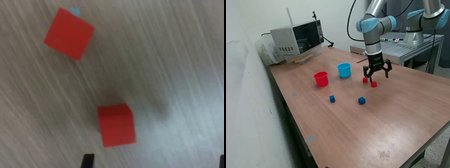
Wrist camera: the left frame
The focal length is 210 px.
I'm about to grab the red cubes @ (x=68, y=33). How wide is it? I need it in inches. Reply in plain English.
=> The span of the red cubes @ (x=68, y=33) from edge to edge is 1.0in.
